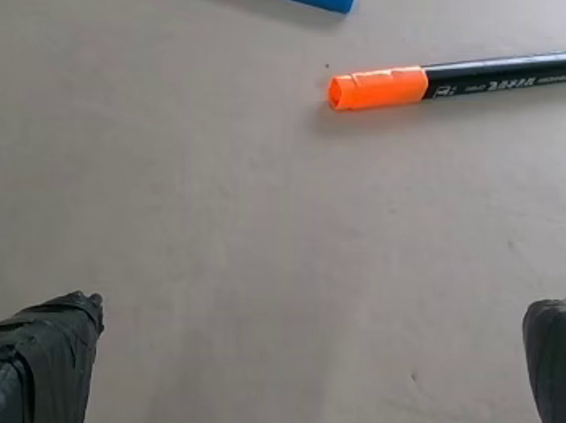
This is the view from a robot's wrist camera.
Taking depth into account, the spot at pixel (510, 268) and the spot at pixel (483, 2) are 13.6 cm apart.
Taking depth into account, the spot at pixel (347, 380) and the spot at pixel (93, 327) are 7.2 cm apart.
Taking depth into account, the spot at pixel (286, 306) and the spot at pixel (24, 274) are 6.5 cm apart.
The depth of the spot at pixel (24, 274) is 15.0 cm.
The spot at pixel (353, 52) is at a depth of 23.5 cm.
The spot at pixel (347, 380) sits 15.0 cm from the camera.
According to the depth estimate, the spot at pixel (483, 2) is 27.2 cm from the camera.
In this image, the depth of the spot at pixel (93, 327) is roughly 9.8 cm.
